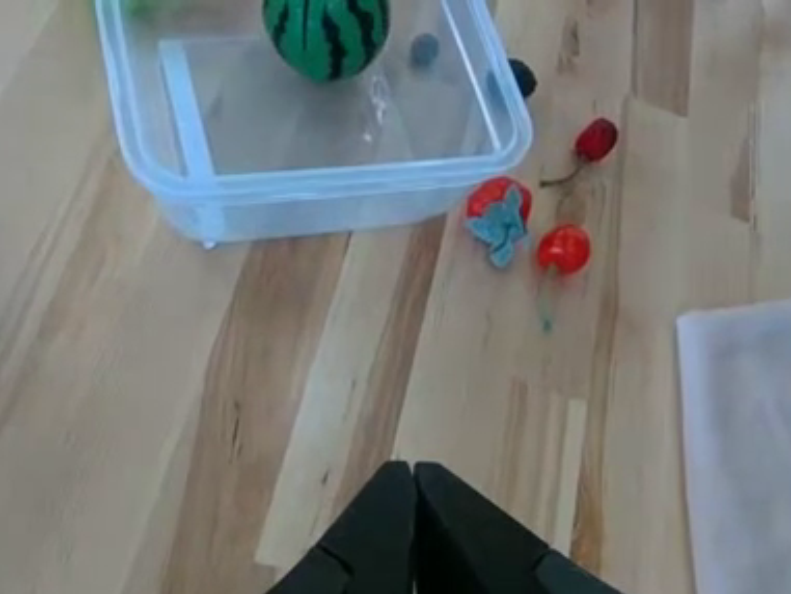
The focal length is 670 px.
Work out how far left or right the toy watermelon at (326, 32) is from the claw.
2.8 cm to the left.
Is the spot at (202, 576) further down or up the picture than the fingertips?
Down.
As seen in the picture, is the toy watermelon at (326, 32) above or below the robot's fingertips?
Above.
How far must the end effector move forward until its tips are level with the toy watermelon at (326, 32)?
25.0 cm.
